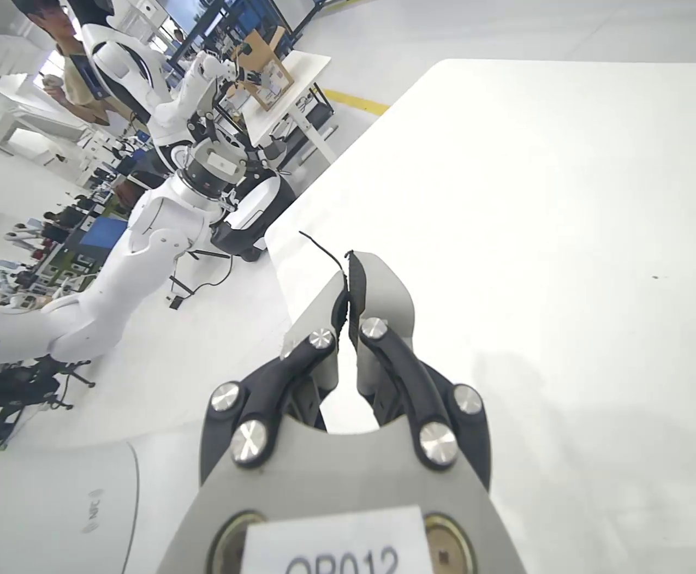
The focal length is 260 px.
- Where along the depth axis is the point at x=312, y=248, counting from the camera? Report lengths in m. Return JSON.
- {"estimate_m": 0.498}
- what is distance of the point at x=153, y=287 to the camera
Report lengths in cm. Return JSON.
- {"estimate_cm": 45.9}
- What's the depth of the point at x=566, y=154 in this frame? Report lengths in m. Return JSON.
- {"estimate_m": 0.286}
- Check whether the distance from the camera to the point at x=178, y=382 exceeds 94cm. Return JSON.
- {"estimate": true}
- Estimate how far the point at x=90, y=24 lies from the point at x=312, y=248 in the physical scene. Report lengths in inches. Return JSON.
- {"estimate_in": 66.1}
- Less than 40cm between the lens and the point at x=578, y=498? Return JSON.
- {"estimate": true}
